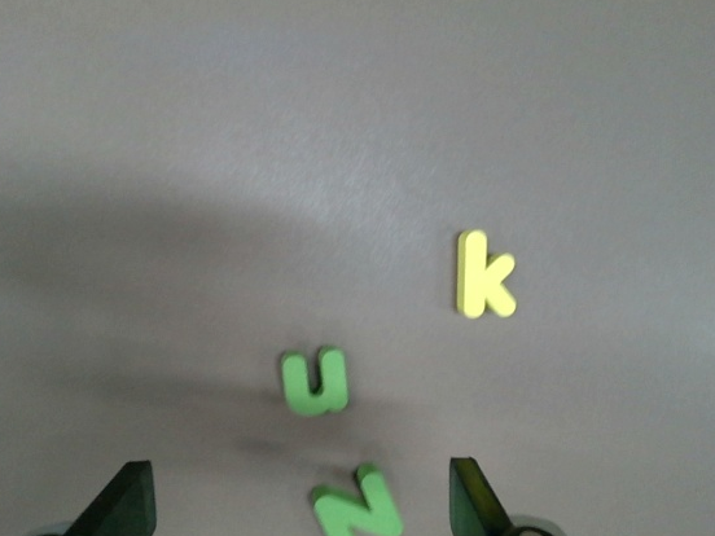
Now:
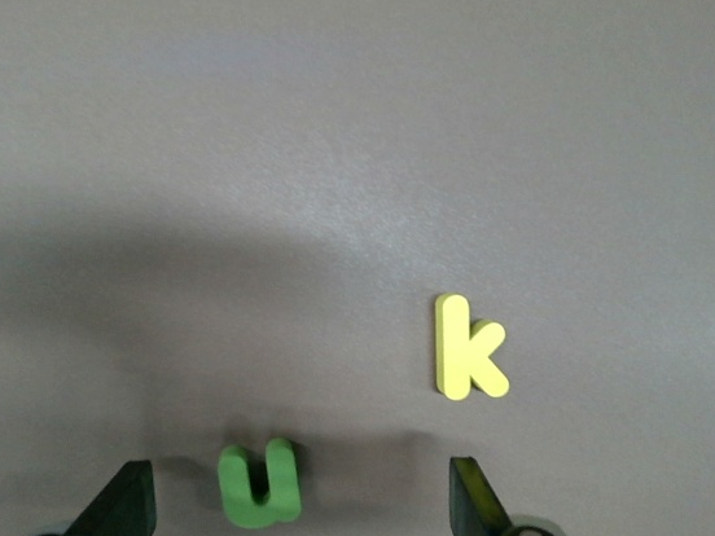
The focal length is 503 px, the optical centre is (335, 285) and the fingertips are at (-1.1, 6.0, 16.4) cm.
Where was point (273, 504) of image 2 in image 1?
[326, 395]
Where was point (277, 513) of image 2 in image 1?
[329, 403]
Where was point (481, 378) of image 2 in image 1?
[493, 300]
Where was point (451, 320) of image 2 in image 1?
[471, 254]
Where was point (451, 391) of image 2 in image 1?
[468, 311]
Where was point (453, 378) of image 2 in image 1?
[471, 301]
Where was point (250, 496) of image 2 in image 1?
[307, 390]
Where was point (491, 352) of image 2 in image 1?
[503, 279]
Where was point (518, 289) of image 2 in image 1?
[527, 228]
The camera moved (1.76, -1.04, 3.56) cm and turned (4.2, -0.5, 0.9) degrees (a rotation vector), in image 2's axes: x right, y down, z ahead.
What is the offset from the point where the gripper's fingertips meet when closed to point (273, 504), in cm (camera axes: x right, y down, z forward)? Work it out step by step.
Match in image 1: (326, 395)
Lens distortion: small
Without the rotation = (326, 395) rotated by (-4.2, 0.5, -0.9) degrees = (332, 434)
Disparity in y = 434 − 504 = -70 px
Pixels from centre = 434 − 285 = 149 px
Depth = (focal length × move down − pixels from centre × move ahead) / disparity = (503 × (-1.04) − 149 × 3.56) / (-70) = (-523.12 − 530.44) / (-70) = -1053.56 / (-70) = 15.1 cm
Right of the camera = (x − centre x) × depth / focal length = (273 − 335) × 15.1 / 503 = -1.9 cm
Down from the camera = (y − centre y) × depth / focal length = (504 − 285) × 15.1 / 503 = 6.6 cm
Offset = (right, down, depth) − fingertips = (-1.9, 6.6, 15.1) − (-1.1, 6.0, 16.4) = (-0.8, 0.6, -1.3) cm
Between the fingers? yes
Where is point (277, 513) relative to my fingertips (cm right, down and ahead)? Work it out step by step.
Match in image 1: (329, 403)
Lens distortion: small
Without the rotation = (329, 403) rotated by (-4.2, 0.5, -0.9) degrees = (335, 443)
Disparity in y = 443 − 513 = -70 px
Pixels from centre = 443 − 285 = 158 px
Depth = (focal length × move down − pixels from centre × move ahead) / disparity = (503 × (-1.04) − 158 × 3.56) / (-70) = (-523.12 − 562.48) / (-70) = -1085.6 / (-70) = 15.5 cm
Right of the camera = (x − centre x) × depth / focal length = (277 − 335) × 15.5 / 503 = -1.8 cm
Down from the camera = (y − centre y) × depth / focal length = (513 − 285) × 15.5 / 503 = 7.0 cm
Offset = (right, down, depth) − fingertips = (-1.8, 7.0, 15.5) − (-1.1, 6.0, 16.4) = (-0.7, 1.0, -0.9) cm
Between the fingers? yes
